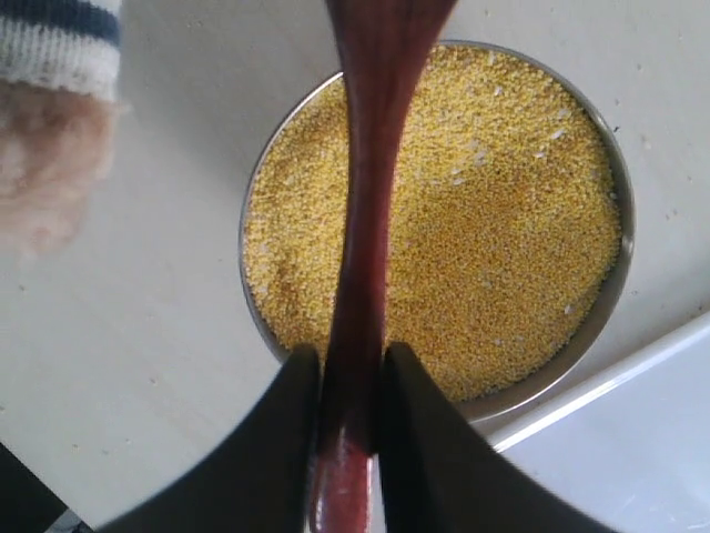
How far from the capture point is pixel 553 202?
215 millimetres

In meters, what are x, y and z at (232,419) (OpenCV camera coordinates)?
(-0.064, 0.094, 0.294)

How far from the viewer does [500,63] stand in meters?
0.195

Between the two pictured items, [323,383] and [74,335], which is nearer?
[323,383]

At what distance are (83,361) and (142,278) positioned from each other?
0.177ft

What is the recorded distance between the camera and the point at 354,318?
10.3cm

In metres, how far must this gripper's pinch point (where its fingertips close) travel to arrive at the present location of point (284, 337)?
0.105

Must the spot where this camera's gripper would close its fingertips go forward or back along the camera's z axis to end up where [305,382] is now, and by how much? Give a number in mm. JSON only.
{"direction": "back", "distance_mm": 23}

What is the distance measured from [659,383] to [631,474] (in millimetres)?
61

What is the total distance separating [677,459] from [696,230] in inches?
5.61

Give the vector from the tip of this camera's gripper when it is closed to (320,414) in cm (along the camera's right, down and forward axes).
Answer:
(-0.6, 0.0, -1.7)

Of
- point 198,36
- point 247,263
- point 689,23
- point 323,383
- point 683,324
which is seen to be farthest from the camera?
point 683,324

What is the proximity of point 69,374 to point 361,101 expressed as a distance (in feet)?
0.809

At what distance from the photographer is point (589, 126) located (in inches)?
8.07

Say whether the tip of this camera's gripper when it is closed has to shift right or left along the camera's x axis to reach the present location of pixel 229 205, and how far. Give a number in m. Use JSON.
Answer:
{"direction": "left", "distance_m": 0.059}

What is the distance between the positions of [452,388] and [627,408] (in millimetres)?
146

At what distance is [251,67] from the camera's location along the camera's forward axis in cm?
24.9

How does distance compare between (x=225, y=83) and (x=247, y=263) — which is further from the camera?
(x=225, y=83)

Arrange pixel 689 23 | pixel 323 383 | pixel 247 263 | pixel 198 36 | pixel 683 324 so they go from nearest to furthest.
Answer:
pixel 323 383
pixel 247 263
pixel 198 36
pixel 689 23
pixel 683 324

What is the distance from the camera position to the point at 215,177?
25.9 cm

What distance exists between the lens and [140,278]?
0.881 ft

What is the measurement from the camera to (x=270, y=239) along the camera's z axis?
0.208 m

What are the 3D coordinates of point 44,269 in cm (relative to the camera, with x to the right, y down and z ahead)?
(-14.7, 1.2, 26.3)

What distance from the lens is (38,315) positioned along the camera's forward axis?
269 mm

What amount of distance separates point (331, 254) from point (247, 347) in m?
0.097

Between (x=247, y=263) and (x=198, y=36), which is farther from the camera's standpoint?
(x=198, y=36)

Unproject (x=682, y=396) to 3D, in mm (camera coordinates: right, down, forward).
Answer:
(192, 89, 320)
